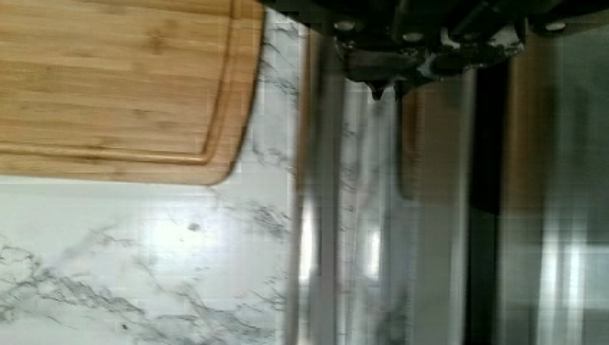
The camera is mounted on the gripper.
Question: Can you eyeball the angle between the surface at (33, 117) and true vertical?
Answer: Roughly 89 degrees.

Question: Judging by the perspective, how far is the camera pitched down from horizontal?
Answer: Roughly 83 degrees.

